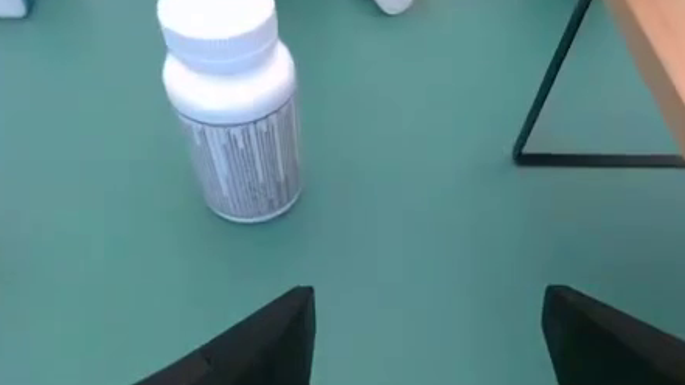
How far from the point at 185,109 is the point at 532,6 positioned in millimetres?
357

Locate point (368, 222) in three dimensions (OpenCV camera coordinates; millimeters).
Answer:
(17, 19, 317)

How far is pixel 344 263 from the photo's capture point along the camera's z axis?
0.300m

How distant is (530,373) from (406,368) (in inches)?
2.68

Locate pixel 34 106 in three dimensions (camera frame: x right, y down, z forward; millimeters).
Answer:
(-216, -60, 372)

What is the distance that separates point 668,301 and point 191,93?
0.293 meters

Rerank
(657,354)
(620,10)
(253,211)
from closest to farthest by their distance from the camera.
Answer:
(657,354), (620,10), (253,211)

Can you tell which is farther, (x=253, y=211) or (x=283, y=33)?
(x=283, y=33)

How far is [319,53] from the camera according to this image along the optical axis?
414 millimetres

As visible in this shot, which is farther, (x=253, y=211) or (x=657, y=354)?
(x=253, y=211)

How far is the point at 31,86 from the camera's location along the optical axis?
384mm

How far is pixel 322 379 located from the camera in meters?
0.259

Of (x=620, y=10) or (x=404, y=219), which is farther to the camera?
(x=404, y=219)

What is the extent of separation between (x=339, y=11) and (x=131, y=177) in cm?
22.9

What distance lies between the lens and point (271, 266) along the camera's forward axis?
0.298 metres

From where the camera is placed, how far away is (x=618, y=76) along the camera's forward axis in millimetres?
408

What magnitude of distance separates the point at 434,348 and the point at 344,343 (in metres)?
0.049

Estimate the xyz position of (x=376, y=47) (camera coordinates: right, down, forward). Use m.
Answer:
(0.029, -0.120, 0.420)

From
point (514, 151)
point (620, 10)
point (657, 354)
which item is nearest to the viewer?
point (657, 354)

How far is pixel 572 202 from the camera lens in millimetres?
329

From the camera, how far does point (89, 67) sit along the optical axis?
1.302 ft

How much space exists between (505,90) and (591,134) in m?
0.073

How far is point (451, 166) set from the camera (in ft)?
1.135
